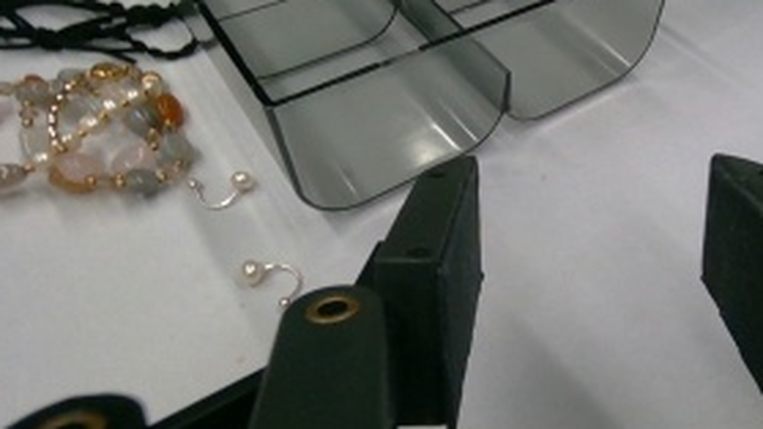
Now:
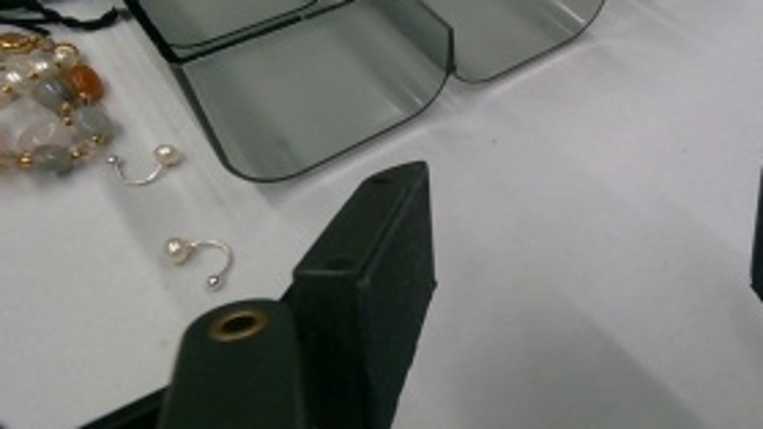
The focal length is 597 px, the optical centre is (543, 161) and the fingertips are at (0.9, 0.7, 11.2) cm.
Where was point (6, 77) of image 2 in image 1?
[103, 105]
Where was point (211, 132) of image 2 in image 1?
[291, 166]
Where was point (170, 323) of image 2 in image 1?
[246, 341]
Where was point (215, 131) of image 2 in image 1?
[295, 165]
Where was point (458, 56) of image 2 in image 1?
[512, 96]
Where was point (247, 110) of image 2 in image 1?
[324, 146]
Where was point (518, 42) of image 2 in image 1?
[567, 82]
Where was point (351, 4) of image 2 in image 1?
[422, 52]
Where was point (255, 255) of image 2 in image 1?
[322, 279]
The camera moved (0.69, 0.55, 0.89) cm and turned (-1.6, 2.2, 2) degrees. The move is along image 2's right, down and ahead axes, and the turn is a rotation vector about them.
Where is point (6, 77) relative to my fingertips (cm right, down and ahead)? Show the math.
Same point in image 1: (103, 105)
Lens distortion: small
Without the rotation = (103, 105) rotated by (1.6, -2.2, -2) degrees = (63, 103)
Parallax in x = 63 − 6 = 57 px
Pixels from centre = 63 − 543 = -480 px
Depth = (focal length × move right − pixels from centre × move ahead) / parallax = (597 × 0.69 − (-480) × 0.89) / 57 = (411.93 − (-427.2)) / 57 = 839.13 / 57 = 14.7 cm
Right of the camera ≈ -13.4 cm
Down from the camera ≈ -2.1 cm
From the fingertips = (right, down, depth) − fingertips = (-13.4, -2.1, 14.7) − (0.9, 0.7, 11.2) = (-14.3, -2.8, 3.5) cm
Between the fingers? no
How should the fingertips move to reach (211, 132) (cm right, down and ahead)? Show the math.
Same point in image 1: (291, 166)
Lens distortion: small
Without the rotation = (291, 166) rotated by (1.6, -2.2, -2) degrees = (264, 159)
Parallax in x = 264 − 211 = 53 px
Pixels from centre = 264 − 543 = -279 px
Depth = (focal length × move right − pixels from centre × move ahead) / parallax = (597 × 0.69 − (-279) × 0.89) / 53 = (411.93 − (-248.31)) / 53 = 660.24 / 53 = 12.5 cm
Right of the camera = (x − centre x) × depth / focal length = (211 − 543) × 12.5 / 597 = -7.0 cm
Down from the camera = (y − centre y) × depth / focal length = (132 − 161) × 12.5 / 597 = -0.6 cm
From the fingertips = (right, down, depth) − fingertips = (-7.0, -0.6, 12.5) − (0.9, 0.7, 11.2) = (-7.9, -1.3, 1.3) cm
Between the fingers? no
